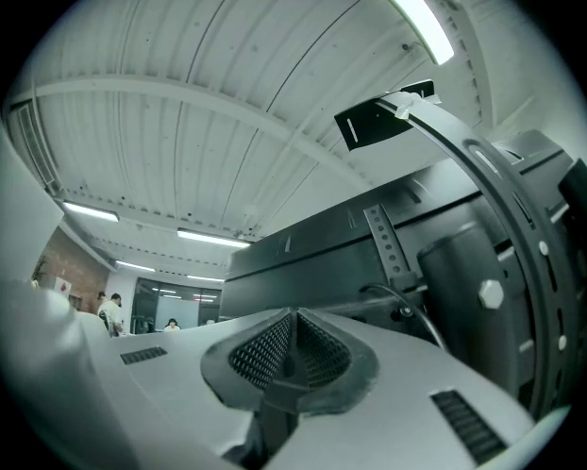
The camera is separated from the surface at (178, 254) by 309 cm.
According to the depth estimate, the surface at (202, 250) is 305 cm from the camera.
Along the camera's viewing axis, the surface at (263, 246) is 41 cm out.
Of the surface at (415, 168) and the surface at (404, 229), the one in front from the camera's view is the surface at (404, 229).
